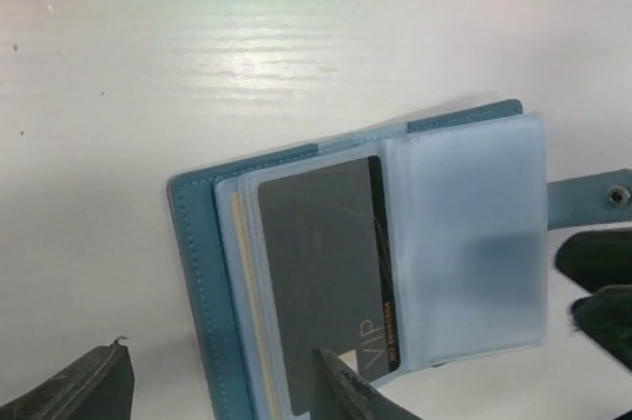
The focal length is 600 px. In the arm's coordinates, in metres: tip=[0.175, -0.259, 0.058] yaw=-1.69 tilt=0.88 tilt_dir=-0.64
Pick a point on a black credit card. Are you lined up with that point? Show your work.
Black credit card: pixel (324, 206)
Where the gripper would land if lowered straight down: (141, 322)
Offset right in the image ≈ 0.064 m
Offset up in the image ≈ 0.037 m
Image right, in the arm's axes = (cos(yaw), sin(yaw)) = (cos(-1.69), sin(-1.69)) = (-0.119, -0.993)
Image up, in the arm's axes = (-sin(yaw), cos(yaw)) = (0.993, -0.119)
Move = offset right × image right + offset up × image up = 0.064 × (-0.119, -0.993) + 0.037 × (0.993, -0.119) = (0.029, -0.068) m
New position = tip + move = (0.175, -0.259) + (0.029, -0.068) = (0.204, -0.327) m
Distance to move = √(0.029² + (-0.068)²) = 0.074 m
Lined up (within 0.02 m)? 0.074 ≥ 0.02, so no
